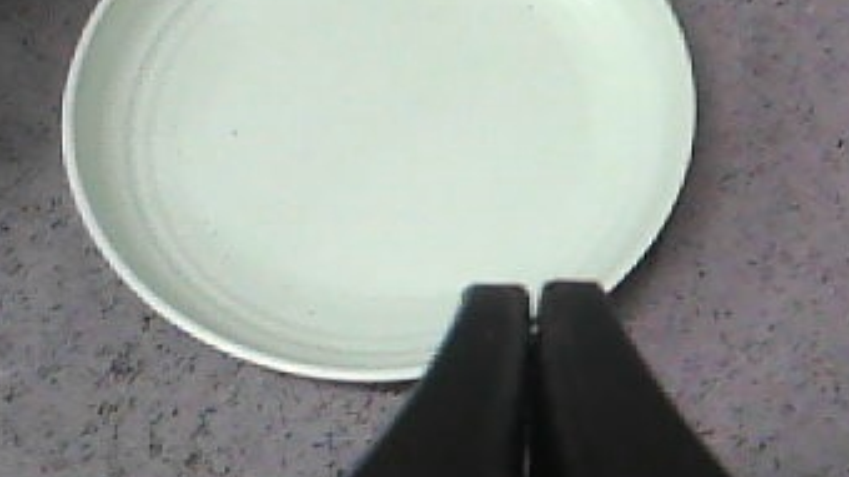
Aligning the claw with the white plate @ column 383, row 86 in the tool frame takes 5 cm left and 9 cm down.
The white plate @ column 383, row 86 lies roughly 30 cm from the fingertips.
